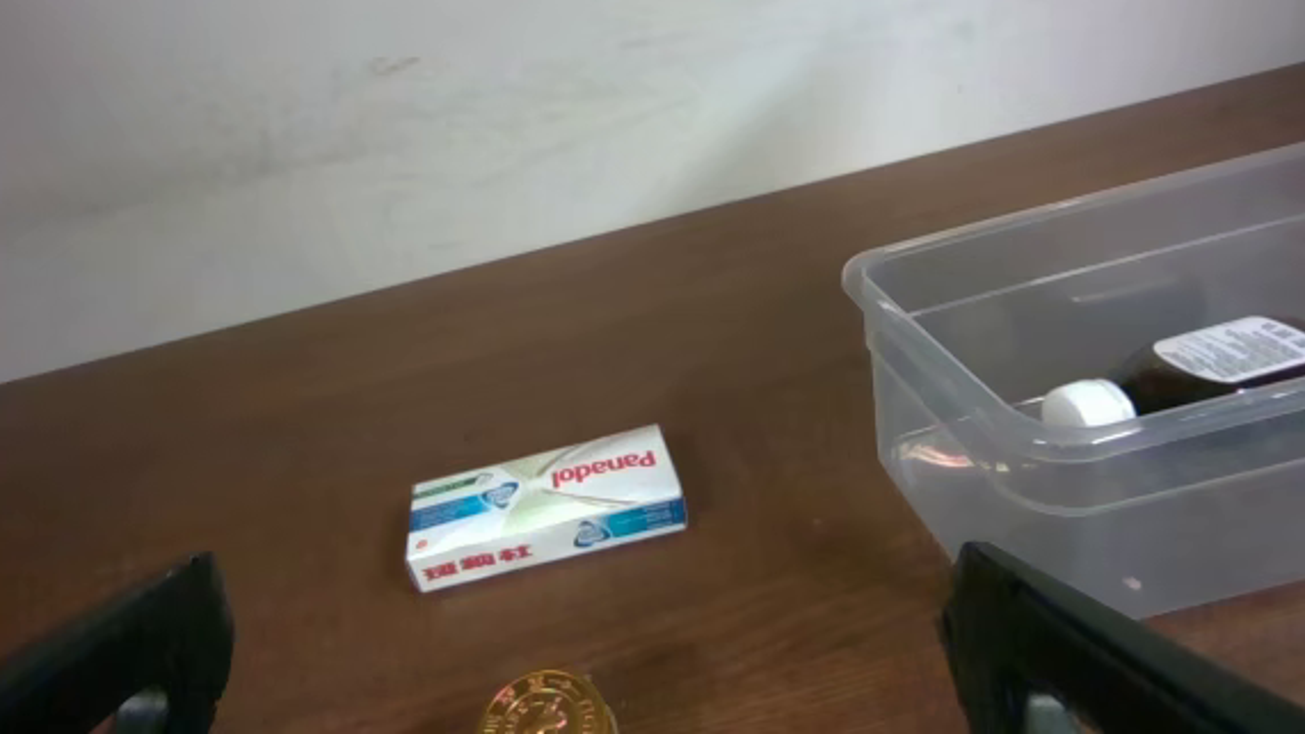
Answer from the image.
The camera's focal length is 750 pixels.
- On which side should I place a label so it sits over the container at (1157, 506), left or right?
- right
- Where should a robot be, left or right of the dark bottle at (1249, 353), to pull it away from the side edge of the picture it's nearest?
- left
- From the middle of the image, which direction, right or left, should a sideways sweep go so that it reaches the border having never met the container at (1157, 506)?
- left
